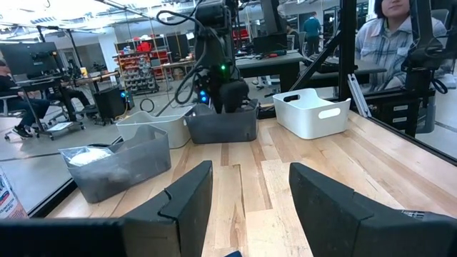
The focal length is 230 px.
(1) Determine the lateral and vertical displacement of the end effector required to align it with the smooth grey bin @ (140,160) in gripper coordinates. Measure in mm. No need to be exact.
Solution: left by 168; down by 129
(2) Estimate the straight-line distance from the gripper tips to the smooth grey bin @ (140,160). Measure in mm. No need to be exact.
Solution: 337
